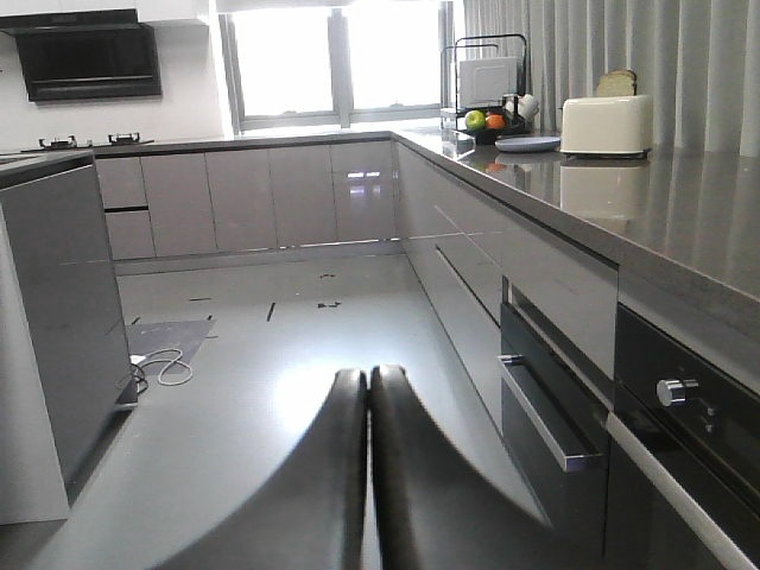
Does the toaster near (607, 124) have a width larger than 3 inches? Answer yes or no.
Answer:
Yes.
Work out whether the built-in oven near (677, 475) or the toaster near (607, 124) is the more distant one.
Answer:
toaster
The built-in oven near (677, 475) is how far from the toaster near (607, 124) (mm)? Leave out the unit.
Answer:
1073
